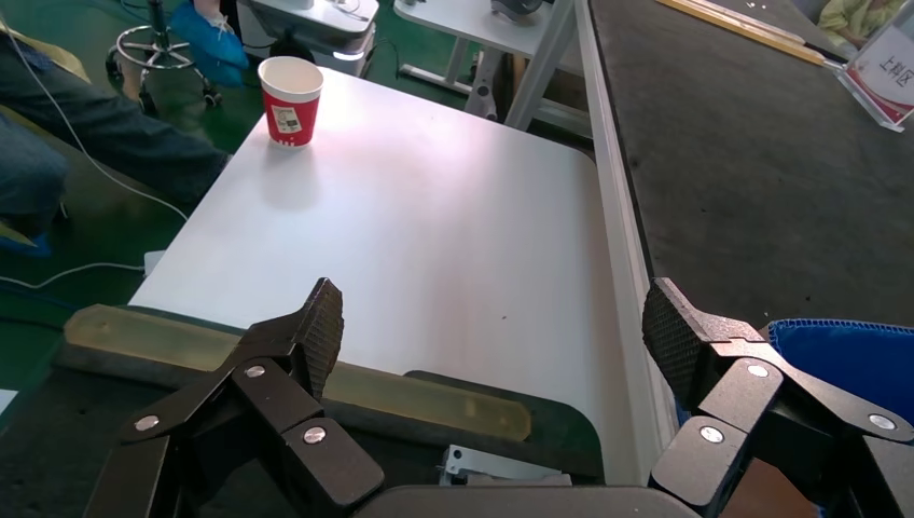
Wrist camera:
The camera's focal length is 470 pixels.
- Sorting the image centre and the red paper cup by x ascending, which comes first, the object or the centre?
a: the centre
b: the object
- b
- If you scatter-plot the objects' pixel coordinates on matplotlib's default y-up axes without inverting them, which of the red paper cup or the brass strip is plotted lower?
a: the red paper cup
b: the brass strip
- a
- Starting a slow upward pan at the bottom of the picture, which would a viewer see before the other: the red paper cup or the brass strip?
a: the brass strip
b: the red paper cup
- a
